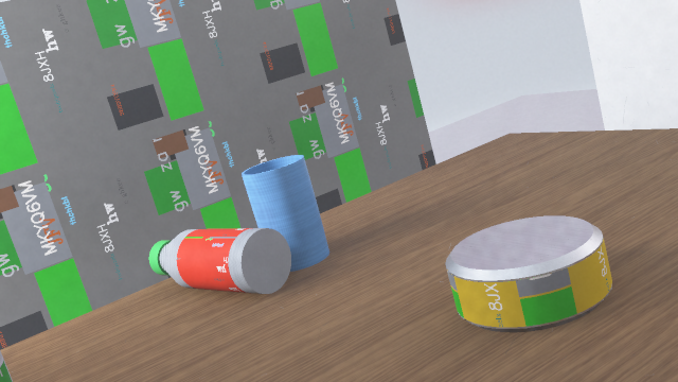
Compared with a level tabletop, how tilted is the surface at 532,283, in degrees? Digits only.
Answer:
90
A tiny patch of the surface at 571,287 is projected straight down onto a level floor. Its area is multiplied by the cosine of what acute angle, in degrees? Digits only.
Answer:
90
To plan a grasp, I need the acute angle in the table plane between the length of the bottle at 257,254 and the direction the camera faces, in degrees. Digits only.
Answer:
45
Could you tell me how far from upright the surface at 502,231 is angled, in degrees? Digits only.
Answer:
90
